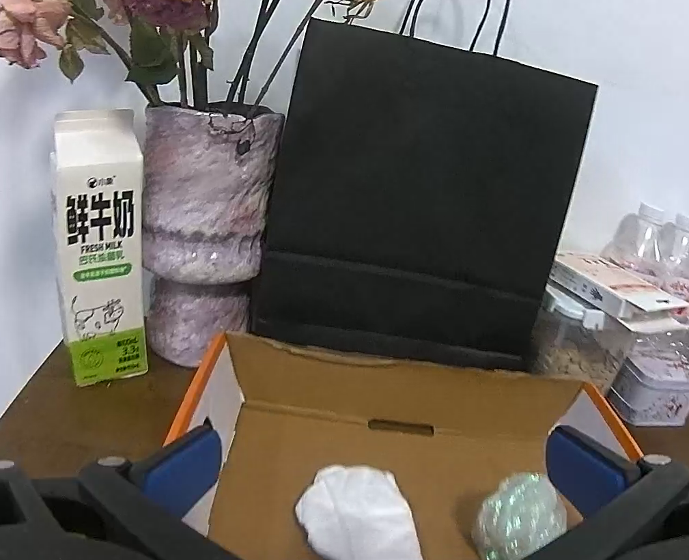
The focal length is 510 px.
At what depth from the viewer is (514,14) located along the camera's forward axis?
459 millimetres

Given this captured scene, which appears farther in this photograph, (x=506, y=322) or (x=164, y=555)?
(x=506, y=322)

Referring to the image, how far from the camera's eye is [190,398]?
0.315m

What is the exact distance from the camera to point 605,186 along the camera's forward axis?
1.736 ft

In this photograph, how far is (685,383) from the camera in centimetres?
46.9

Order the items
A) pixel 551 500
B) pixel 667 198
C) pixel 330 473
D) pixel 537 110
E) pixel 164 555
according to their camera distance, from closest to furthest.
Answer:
pixel 164 555 < pixel 551 500 < pixel 330 473 < pixel 537 110 < pixel 667 198

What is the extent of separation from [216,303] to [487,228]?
250 mm

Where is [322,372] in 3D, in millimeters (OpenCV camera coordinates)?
(-18, 76, 417)

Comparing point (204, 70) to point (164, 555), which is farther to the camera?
point (204, 70)

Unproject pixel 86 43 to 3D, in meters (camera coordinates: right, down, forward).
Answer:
(-0.198, -0.180, 0.322)

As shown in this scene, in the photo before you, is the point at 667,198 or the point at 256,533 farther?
the point at 667,198

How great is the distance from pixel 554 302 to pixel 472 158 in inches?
6.22

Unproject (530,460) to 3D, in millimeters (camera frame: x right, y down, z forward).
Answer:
(164, 161, 413)

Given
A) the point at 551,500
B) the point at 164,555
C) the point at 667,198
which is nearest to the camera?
the point at 164,555

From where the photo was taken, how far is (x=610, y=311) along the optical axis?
0.428 m

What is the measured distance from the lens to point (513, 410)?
427 millimetres

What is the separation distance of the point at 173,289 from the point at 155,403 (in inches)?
4.11

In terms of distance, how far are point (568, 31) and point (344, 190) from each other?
30.9cm

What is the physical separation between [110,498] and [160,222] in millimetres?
356

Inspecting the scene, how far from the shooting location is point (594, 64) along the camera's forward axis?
476mm

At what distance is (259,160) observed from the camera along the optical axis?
0.415 meters

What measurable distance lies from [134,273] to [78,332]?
7.2 centimetres

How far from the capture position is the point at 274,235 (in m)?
0.433
